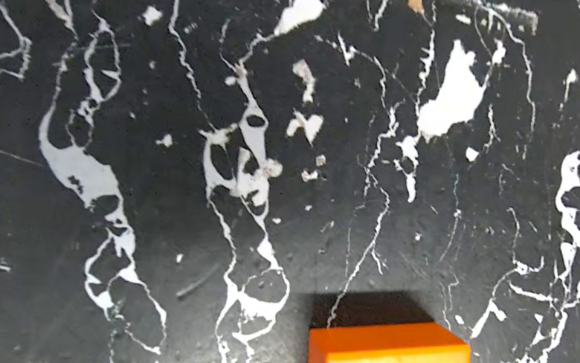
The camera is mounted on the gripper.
- camera range to pixel (354, 42): 0.205 meters
- sensor-to-pixel (230, 280) distance: 0.197 meters
- pixel (141, 181)-to-pixel (560, 268) depth gap: 0.031 meters
- pixel (555, 9) z-depth: 0.220 meters
- measured depth of pixel (120, 290): 0.191 meters
